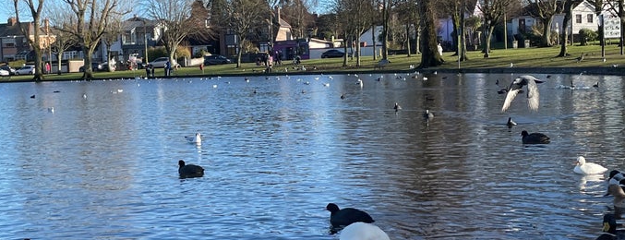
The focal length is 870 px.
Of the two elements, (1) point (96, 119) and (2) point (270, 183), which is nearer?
(2) point (270, 183)

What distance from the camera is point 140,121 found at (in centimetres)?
3048

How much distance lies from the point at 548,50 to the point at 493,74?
941 inches

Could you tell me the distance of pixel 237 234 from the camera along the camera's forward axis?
454 inches

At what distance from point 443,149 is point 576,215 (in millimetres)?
7378

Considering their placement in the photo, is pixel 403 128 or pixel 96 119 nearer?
pixel 403 128

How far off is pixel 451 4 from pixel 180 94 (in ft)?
94.9

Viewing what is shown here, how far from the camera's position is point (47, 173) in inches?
709

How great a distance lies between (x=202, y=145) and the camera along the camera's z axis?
2192cm

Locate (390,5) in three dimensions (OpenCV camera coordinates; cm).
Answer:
(655, -971, 7379)

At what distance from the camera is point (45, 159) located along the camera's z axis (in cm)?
2042

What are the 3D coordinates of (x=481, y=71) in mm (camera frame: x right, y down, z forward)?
(10694, -3068, 55237)

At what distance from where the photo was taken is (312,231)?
11500 mm

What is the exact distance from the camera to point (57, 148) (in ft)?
74.5

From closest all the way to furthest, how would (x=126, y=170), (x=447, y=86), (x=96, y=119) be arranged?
(x=126, y=170) → (x=96, y=119) → (x=447, y=86)

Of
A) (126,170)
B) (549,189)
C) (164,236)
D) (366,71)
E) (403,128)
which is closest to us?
(164,236)

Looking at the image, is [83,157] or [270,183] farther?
[83,157]

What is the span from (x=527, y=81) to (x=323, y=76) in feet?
150

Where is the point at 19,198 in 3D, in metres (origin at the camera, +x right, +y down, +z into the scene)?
(-5.05, 1.35, 15.11)

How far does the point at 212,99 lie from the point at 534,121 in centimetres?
2141

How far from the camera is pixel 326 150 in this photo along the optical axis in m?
19.7

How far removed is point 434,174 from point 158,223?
5.46 metres

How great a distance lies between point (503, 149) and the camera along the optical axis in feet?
61.1
